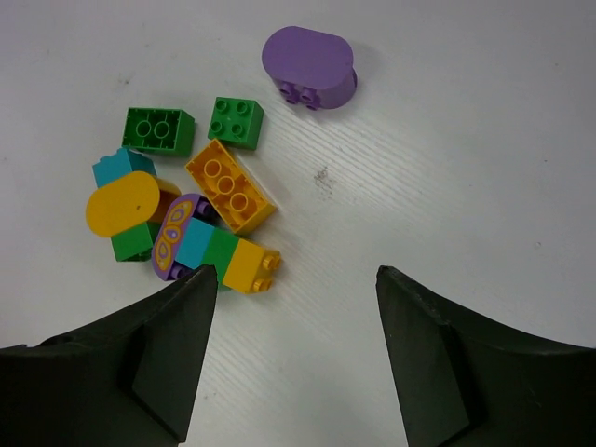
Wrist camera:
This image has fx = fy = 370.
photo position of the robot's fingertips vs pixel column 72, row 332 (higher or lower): Higher
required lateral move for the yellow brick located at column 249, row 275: Left
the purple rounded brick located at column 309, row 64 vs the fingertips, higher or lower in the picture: Higher
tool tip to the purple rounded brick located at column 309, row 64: 0.151 m
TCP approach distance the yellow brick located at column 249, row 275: 0.045 m
